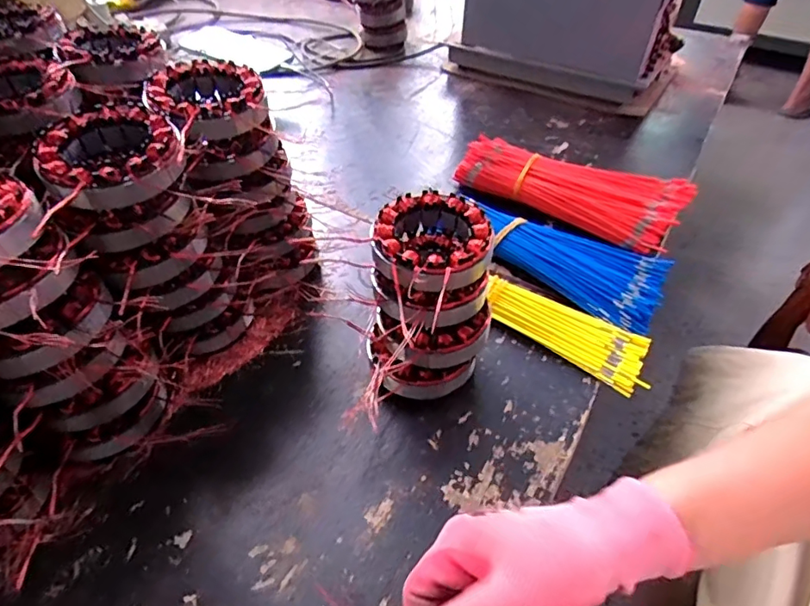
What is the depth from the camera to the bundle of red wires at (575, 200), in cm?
60.5
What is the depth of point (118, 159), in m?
0.338
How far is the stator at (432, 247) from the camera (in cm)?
38.3
